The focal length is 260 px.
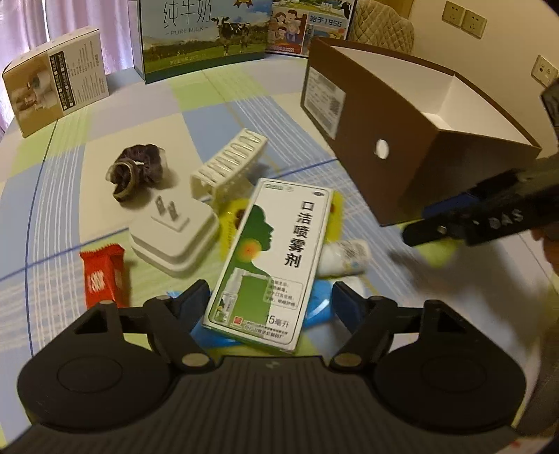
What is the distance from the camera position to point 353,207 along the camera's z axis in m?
0.26

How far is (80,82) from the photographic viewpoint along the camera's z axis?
302 millimetres

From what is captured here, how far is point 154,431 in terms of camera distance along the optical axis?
0.04 metres

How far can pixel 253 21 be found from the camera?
42.1cm

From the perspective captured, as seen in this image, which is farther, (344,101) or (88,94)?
(88,94)

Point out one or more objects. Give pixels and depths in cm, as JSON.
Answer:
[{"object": "dark scrunchie", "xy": [136, 171], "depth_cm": 20.8}, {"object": "white ribbed clip", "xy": [231, 168], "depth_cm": 22.0}, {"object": "red candy packet", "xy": [103, 278], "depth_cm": 15.9}, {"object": "blue packet", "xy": [318, 304], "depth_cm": 16.4}, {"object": "white plug adapter", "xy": [175, 238], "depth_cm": 18.8}, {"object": "green-and-white spray box", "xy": [273, 258], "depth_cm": 15.3}]

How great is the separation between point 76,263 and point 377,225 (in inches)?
11.54

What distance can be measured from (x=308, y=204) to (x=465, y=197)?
148 mm

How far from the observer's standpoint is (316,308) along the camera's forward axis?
0.16 m

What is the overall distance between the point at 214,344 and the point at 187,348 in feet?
0.31

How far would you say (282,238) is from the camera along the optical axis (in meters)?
0.16

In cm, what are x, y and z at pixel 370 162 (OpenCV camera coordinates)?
(10.0, -6.1, 24.8)

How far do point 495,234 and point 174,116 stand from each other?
0.38m

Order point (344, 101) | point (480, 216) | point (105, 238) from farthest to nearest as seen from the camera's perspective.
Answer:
point (344, 101) > point (105, 238) > point (480, 216)

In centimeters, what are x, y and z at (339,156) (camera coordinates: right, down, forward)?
(8.2, -8.1, 30.4)

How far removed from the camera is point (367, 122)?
0.24 meters

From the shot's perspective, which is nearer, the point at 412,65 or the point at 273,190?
the point at 273,190

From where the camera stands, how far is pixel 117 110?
0.34 meters
